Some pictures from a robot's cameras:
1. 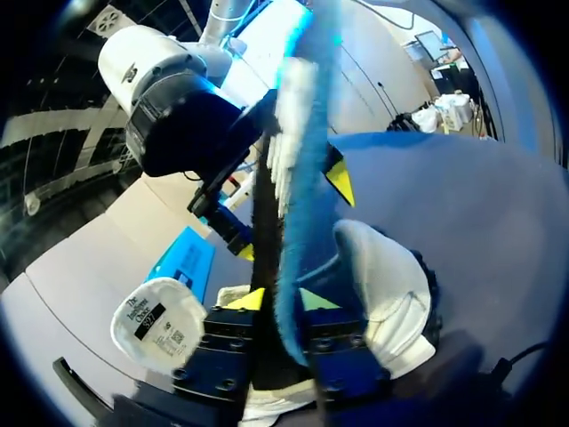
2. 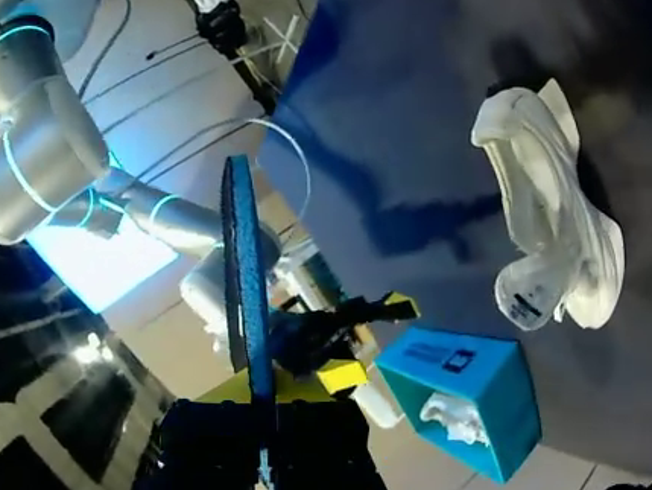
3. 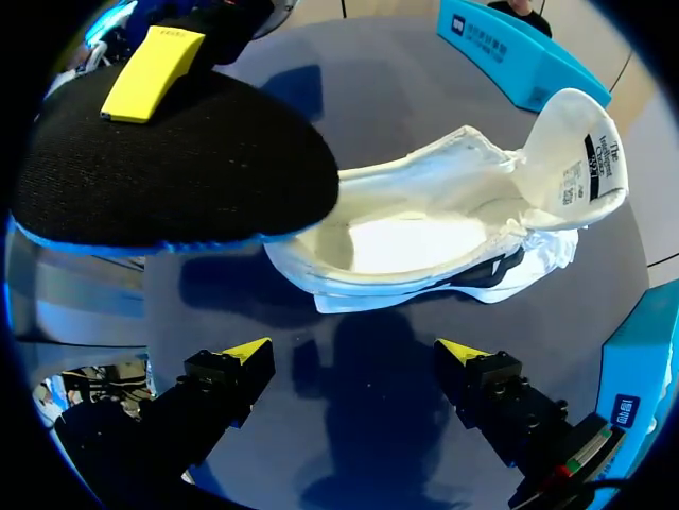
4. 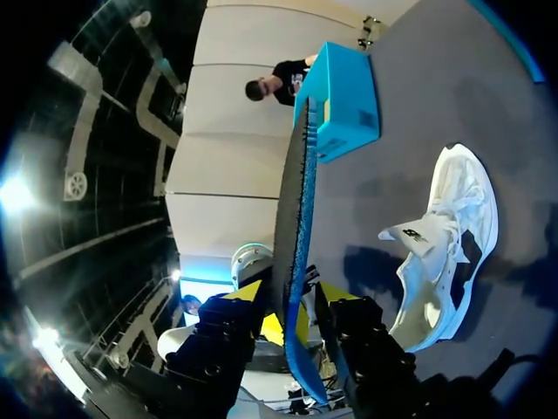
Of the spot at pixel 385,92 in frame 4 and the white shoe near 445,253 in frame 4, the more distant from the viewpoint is the spot at pixel 385,92 in frame 4.
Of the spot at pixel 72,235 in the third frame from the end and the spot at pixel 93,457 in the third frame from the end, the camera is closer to the spot at pixel 72,235 in the third frame from the end.
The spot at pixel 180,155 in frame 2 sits seven feet from the camera.
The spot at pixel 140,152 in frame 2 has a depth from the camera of six feet.
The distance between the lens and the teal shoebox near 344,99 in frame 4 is one foot.
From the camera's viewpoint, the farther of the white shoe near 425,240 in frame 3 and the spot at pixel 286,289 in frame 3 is the spot at pixel 286,289 in frame 3.
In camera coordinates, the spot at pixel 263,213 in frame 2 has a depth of seven feet.
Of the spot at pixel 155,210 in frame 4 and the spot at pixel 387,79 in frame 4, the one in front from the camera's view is the spot at pixel 387,79 in frame 4.
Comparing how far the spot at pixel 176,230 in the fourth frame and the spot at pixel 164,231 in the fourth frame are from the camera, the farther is the spot at pixel 164,231 in the fourth frame.
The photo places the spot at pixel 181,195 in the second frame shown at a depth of seven feet.
